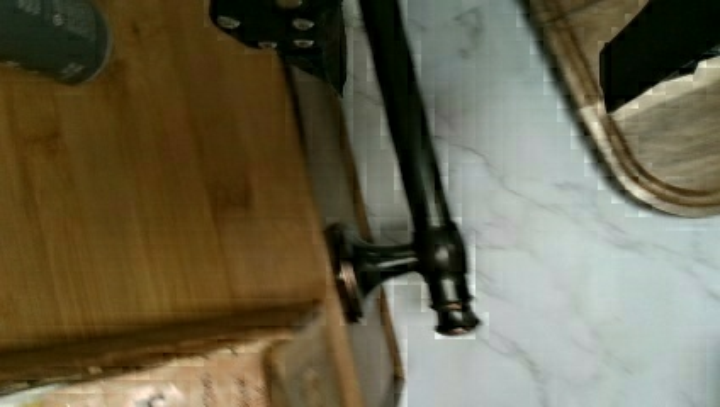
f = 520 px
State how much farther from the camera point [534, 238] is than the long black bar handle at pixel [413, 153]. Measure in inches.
2.8 inches
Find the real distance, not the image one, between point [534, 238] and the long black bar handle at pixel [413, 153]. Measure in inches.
4.7 inches
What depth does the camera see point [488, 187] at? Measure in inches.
13.6 inches
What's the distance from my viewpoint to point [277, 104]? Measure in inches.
9.3 inches
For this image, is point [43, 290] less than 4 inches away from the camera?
no
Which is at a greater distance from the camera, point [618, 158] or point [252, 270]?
point [618, 158]
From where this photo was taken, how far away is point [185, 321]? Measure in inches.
9.5 inches
